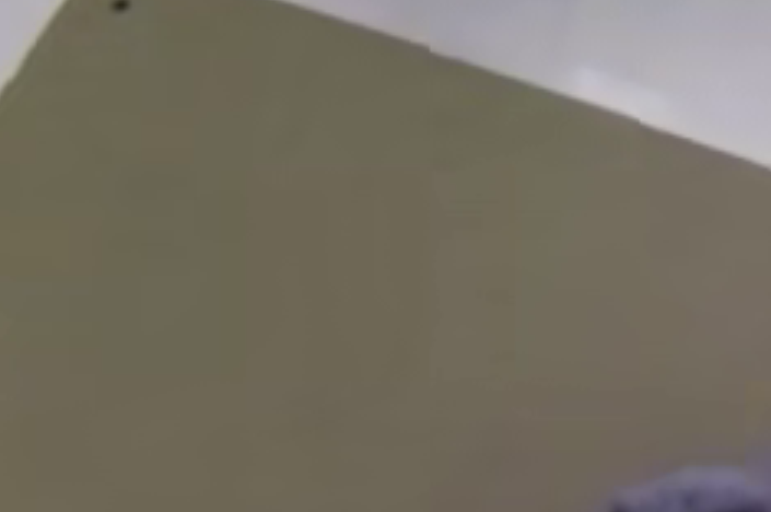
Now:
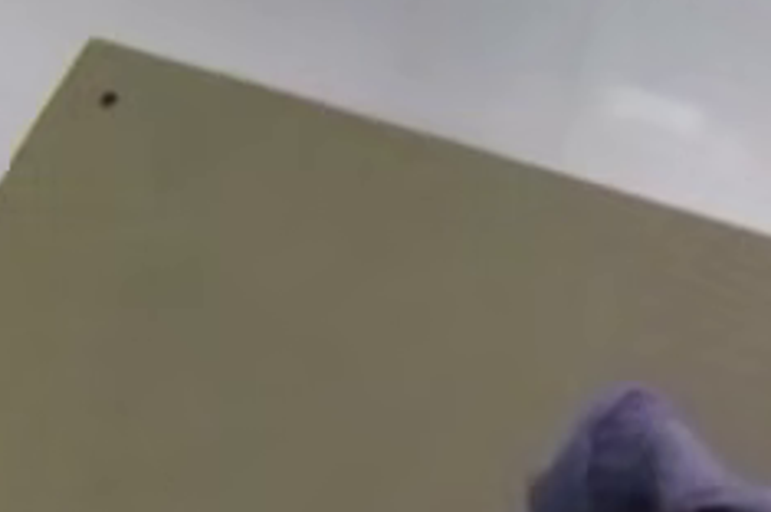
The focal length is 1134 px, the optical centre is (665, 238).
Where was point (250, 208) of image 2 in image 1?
[262, 115]
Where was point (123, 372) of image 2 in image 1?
[130, 267]
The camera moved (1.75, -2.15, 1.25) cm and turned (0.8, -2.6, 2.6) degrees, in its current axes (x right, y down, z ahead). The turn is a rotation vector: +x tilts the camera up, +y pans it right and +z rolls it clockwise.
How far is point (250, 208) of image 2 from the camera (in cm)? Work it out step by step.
In image 1: (262, 115)
Lens distortion: too large to triangulate
Depth by eye ≈ 38.2 cm
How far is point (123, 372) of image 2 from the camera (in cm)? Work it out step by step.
In image 1: (130, 267)
Lens distortion: too large to triangulate
Depth by eye ≈ 33.9 cm
